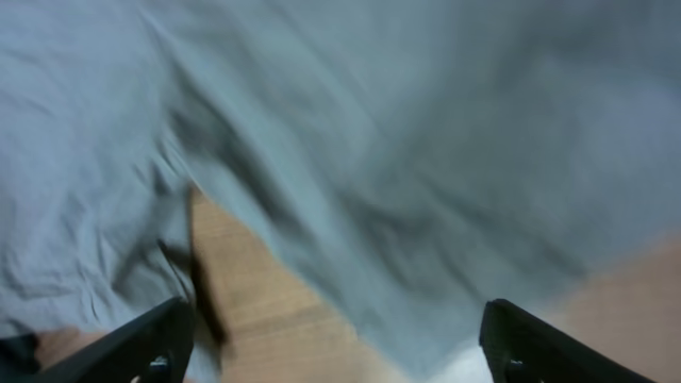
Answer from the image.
the cloth at 433,138 target offset from fingertips ... 5.2 cm to the right, 1.8 cm up and 11.2 cm forward.
